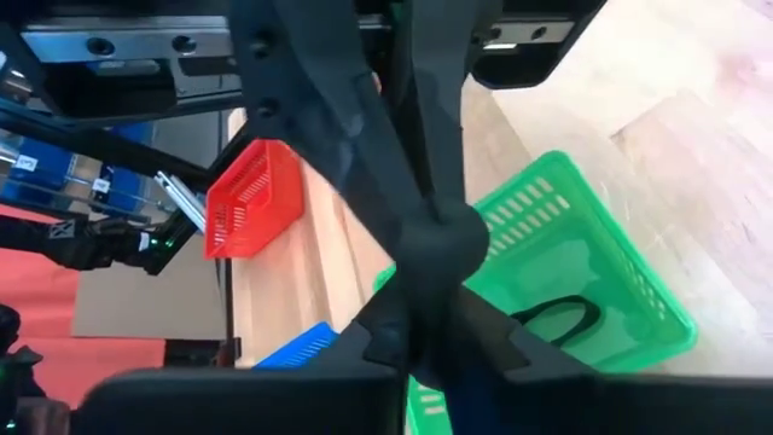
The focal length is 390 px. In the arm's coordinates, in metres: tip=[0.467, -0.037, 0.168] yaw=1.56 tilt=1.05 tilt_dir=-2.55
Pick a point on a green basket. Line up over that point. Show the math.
Green basket: pixel (562, 251)
Where the gripper would land: (614, 343)
Gap right in the image ≈ -0.018 m
Gap up in the image ≈ 0.058 m
Image right, in the arm's axes = (cos(yaw), sin(yaw)) = (cos(1.56), sin(1.56)) = (0.011, 1.000)
Image up, in the arm's axes = (-sin(yaw), cos(yaw)) = (-1.000, 0.011)
Move = gap right × image right + gap up × image up = -0.018 × (0.011, 1.000) + 0.058 × (-1.000, 0.011) = (-0.058, -0.017) m
Goal = tip + move = (0.467, -0.037) + (-0.058, -0.017) = (0.409, -0.054) m
Length of the move = √((-0.058)² + (-0.017)²) = 0.060 m
Lined up before the move (within 0.02 m)? 0.060 ≥ 0.02, so no
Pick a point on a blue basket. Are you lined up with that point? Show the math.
Blue basket: pixel (309, 343)
Where the gripper would land: (614, 343)
Gap right in the image ≈ -0.205 m
Gap up in the image ≈ 0.014 m
Image right, in the arm's axes = (cos(yaw), sin(yaw)) = (cos(1.56), sin(1.56)) = (0.011, 1.000)
Image up, in the arm's axes = (-sin(yaw), cos(yaw)) = (-1.000, 0.011)
Move = gap right × image right + gap up × image up = -0.205 × (0.011, 1.000) + 0.014 × (-1.000, 0.011) = (-0.016, -0.205) m
Goal = tip + move = (0.467, -0.037) + (-0.016, -0.205) = (0.451, -0.242) m
Length of the move = √((-0.016)² + (-0.205)²) = 0.206 m
Lined up (within 0.02 m)? 0.206 ≥ 0.02, so no
